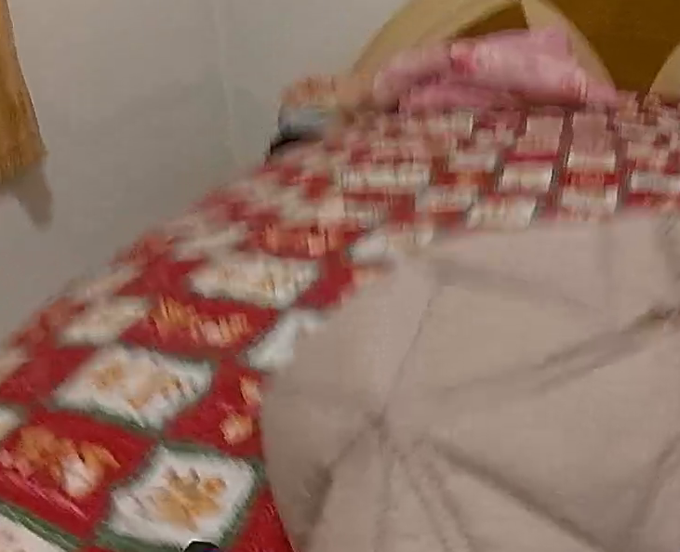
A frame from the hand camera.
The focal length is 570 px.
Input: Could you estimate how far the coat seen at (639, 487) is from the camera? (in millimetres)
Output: 125 millimetres.
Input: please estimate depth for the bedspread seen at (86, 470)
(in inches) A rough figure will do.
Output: Depth: 13 inches.
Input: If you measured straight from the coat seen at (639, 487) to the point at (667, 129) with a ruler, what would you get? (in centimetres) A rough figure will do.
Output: Just about 116 centimetres.
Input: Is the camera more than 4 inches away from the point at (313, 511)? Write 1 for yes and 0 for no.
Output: 1
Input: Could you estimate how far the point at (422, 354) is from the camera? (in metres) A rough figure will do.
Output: Depth: 0.18 metres.
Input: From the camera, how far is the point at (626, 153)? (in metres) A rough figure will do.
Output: The point at (626, 153) sits about 0.85 metres away.
